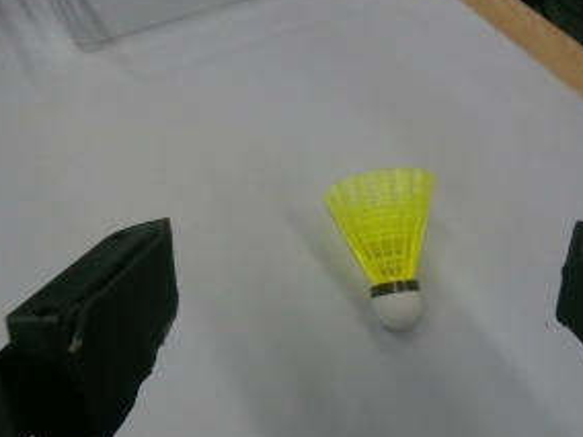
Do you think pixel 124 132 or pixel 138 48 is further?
pixel 138 48

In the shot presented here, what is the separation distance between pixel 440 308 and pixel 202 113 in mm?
205

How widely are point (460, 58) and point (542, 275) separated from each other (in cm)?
20.0

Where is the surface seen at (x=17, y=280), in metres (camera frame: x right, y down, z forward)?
(-0.145, 0.033, 0.247)

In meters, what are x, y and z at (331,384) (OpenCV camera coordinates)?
(0.021, 0.084, 0.225)

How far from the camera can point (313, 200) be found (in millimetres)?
284

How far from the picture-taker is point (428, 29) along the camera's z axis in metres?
0.385

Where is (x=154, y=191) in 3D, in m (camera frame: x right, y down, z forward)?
(-0.083, -0.016, 0.281)

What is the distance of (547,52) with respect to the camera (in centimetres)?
40.0

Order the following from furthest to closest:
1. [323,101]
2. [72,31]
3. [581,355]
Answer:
[72,31]
[323,101]
[581,355]

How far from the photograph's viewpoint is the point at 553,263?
26.8 centimetres

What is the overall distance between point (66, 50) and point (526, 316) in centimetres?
36.6

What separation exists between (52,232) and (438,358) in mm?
226

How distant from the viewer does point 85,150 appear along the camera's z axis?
294 mm

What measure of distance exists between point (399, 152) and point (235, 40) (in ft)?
0.536

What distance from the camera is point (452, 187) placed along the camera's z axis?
11.62 inches

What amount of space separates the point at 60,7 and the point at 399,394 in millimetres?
382

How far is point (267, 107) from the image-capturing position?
0.324 m

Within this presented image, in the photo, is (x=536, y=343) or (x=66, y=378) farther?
(x=536, y=343)

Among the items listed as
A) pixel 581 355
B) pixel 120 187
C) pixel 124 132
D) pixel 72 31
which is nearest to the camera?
pixel 581 355

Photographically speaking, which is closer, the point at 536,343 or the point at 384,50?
the point at 536,343

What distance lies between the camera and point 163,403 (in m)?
0.217

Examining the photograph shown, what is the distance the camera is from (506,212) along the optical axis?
0.286 metres
